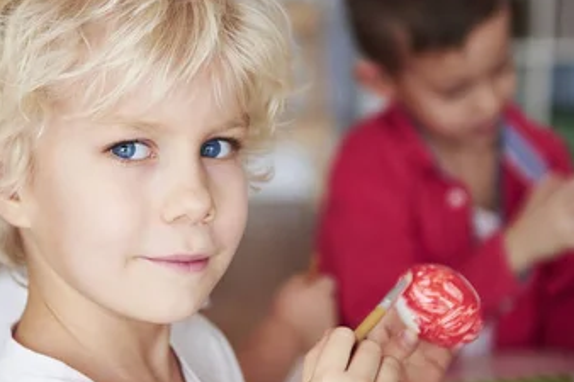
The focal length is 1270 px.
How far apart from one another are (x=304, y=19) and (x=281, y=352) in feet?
13.1

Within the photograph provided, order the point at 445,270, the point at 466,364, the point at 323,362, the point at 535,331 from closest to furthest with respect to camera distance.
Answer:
the point at 323,362, the point at 445,270, the point at 466,364, the point at 535,331

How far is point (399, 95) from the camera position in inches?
80.8

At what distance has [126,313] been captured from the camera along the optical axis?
100cm

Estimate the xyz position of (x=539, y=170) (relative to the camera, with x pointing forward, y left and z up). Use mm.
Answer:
(2208, -437, 35)

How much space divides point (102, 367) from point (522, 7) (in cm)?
438

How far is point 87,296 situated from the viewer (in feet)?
3.34

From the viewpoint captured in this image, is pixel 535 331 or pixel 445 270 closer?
pixel 445 270

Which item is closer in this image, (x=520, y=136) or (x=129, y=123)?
(x=129, y=123)

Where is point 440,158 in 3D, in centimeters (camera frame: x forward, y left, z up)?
(213, -26, 5)

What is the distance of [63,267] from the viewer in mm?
1007

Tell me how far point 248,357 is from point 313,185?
410 cm

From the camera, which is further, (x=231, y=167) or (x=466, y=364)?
(x=466, y=364)

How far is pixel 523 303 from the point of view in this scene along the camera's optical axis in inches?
83.4

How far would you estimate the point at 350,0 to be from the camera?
2070 millimetres

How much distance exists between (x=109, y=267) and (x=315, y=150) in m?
4.47

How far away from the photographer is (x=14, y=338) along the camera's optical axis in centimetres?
105

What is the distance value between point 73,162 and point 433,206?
1.17 metres

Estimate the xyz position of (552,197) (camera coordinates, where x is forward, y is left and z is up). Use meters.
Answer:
(1.83, -0.38, -0.01)

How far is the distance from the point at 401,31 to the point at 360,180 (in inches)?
10.4

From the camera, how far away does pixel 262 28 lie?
1057 mm

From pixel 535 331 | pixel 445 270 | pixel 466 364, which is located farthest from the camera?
pixel 535 331

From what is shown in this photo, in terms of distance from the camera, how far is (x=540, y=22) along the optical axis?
17.1ft
